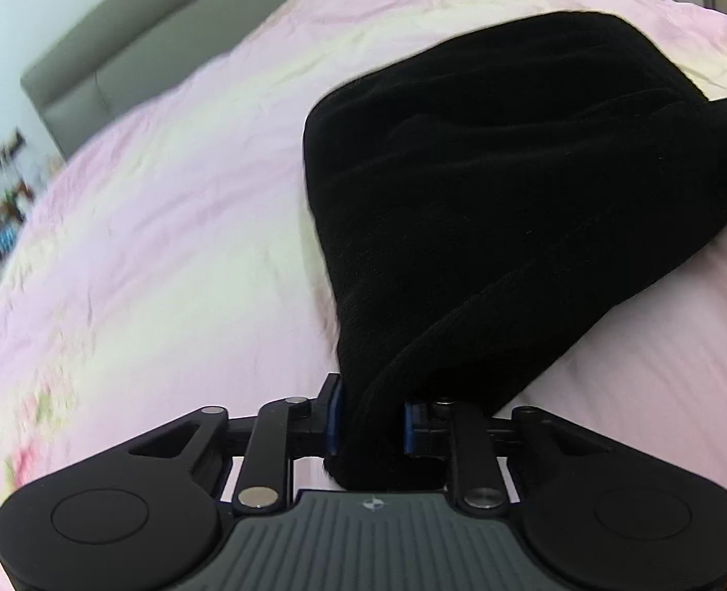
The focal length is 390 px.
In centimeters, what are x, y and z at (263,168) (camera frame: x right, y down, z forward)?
(-10.8, -13.7, 38.8)

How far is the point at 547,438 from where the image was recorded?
0.077 meters

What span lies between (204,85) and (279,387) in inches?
31.92

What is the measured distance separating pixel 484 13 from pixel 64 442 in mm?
825

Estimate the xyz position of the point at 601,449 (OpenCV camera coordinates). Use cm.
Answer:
(5.2, 3.4, 6.8)

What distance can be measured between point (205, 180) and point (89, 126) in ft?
3.612

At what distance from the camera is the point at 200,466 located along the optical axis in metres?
0.069

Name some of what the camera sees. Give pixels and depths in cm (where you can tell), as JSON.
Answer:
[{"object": "black pants", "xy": [500, 197]}, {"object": "pink bed cover", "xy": [153, 239], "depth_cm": 40.3}]

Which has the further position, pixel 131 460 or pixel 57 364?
pixel 57 364

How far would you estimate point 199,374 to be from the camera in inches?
9.94

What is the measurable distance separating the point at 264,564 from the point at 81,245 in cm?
66.5

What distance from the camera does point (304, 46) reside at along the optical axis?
655mm

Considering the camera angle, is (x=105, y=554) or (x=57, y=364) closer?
(x=105, y=554)

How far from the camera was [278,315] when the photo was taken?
0.256m

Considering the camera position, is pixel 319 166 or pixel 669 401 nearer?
pixel 669 401

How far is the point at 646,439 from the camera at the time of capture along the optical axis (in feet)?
0.415

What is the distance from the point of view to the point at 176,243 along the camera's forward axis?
0.373 meters

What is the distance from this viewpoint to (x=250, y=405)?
221mm
